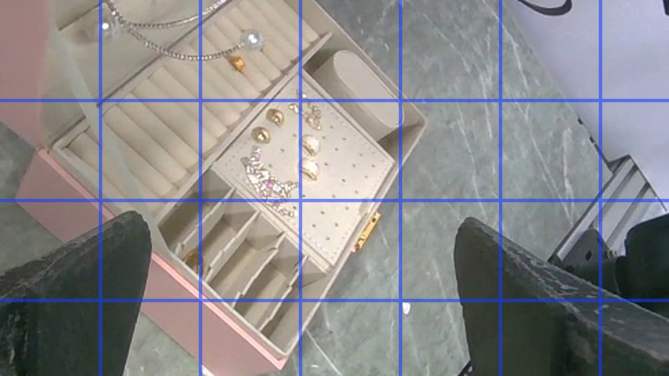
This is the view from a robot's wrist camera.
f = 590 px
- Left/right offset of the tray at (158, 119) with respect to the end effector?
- 9.3 centimeters left
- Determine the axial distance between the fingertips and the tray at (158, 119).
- around 15.3 centimeters
